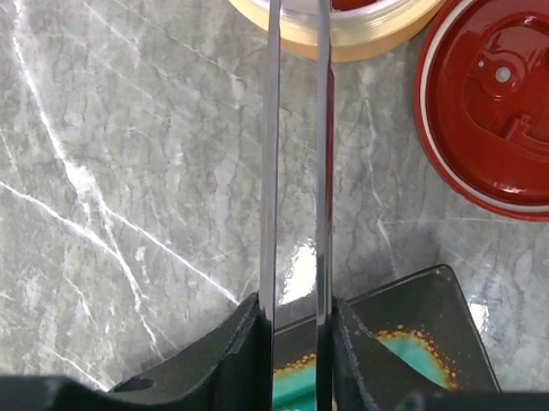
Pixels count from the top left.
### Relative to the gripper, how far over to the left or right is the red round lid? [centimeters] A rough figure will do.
11 cm to the right

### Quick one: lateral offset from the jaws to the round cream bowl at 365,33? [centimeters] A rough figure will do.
2 cm to the right

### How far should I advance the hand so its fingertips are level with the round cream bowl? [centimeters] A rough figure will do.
9 cm

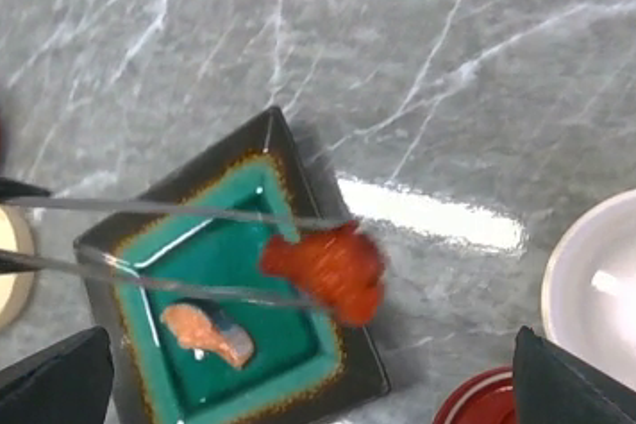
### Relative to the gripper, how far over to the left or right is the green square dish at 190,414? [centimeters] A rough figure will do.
10 cm to the left

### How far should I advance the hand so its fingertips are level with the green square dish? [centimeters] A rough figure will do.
15 cm

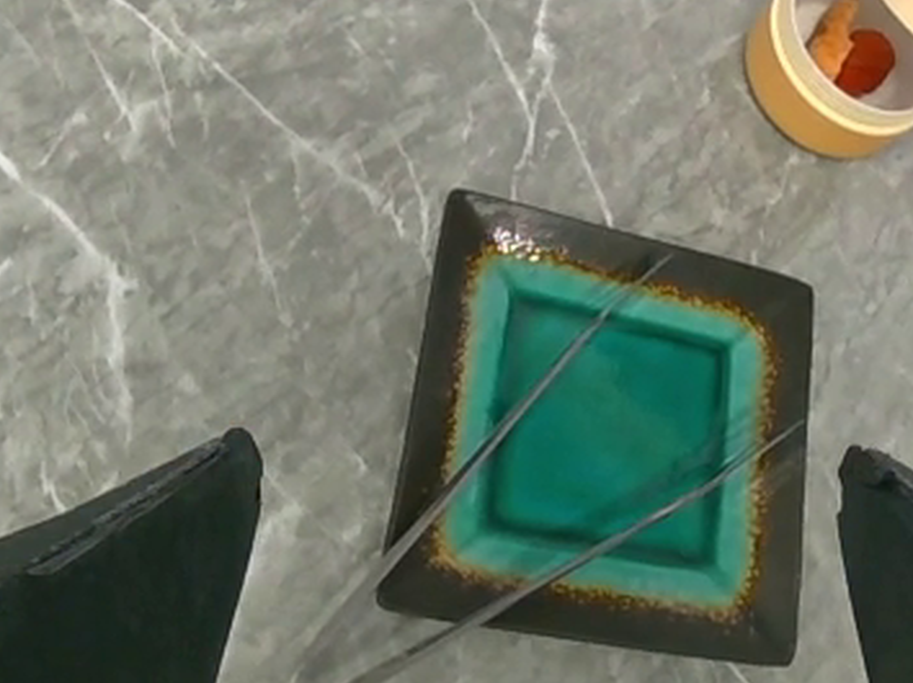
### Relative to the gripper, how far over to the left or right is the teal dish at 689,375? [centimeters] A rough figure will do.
6 cm to the right

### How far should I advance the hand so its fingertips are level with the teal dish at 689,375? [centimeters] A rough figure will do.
25 cm

